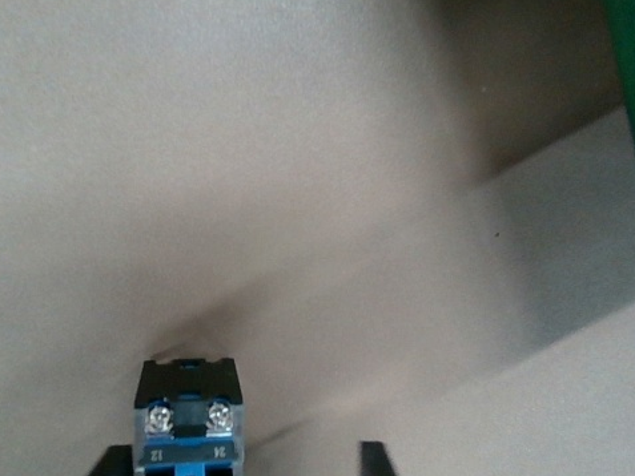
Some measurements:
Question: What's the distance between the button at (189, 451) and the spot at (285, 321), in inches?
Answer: About 2.0 in.

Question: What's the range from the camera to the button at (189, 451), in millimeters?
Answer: It's roughly 133 mm from the lens.

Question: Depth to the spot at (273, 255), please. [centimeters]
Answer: The camera is 16.1 cm from the spot at (273, 255).

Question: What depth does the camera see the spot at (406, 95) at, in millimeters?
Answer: Close to 158 mm.

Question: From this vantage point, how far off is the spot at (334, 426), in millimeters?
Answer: Close to 183 mm.

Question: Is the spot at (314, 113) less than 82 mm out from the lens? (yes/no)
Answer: no

